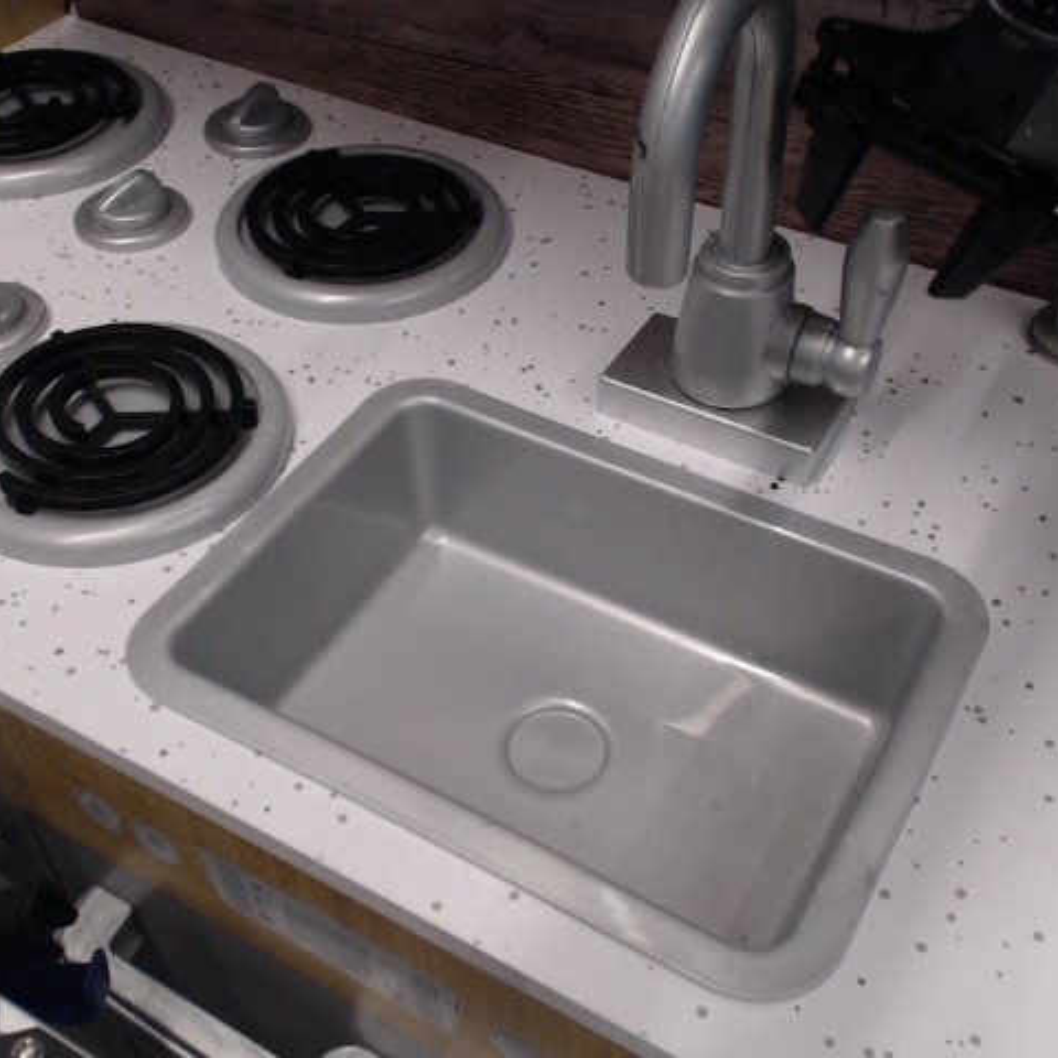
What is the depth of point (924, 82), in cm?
40.1
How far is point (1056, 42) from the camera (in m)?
0.355
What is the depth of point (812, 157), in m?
0.428
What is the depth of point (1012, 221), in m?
0.411
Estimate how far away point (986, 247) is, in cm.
42.4
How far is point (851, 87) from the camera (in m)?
0.411
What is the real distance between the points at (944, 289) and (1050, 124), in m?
0.064
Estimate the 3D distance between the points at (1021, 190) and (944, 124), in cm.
3.7
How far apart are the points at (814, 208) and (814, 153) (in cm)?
2.4
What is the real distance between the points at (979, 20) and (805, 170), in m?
0.079
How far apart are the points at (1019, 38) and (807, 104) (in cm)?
8.0
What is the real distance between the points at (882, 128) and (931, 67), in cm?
2.3
